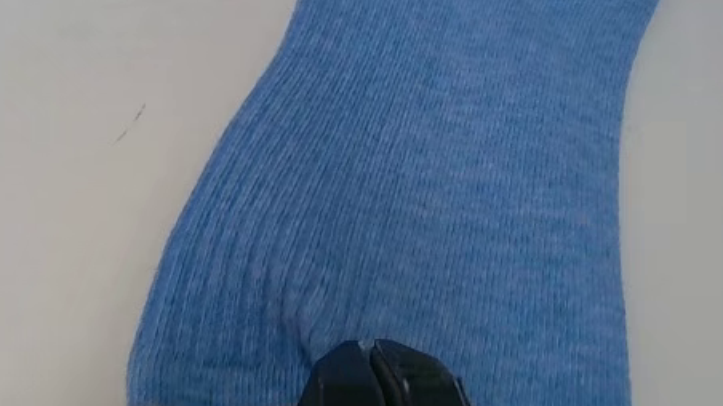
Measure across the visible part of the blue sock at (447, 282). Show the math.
Physical span ≈ 7.7 cm
Opposite edges: (162, 263), (621, 294)
Span in the image = √((621 - 162)² + (294 - 263)²) = 460 px
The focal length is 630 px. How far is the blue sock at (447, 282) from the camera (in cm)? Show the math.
Distance from the camera = focal length · physical span / span in the image = 630 · 7.7 / 460 = 10.5 cm
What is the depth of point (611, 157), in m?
0.120
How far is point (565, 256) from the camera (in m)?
0.107
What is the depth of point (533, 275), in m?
0.105
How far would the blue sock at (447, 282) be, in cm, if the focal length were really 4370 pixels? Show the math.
Distance from the camera = focal length · physical span / span in the image = 4370 · 7.7 / 460 = 73.2 cm
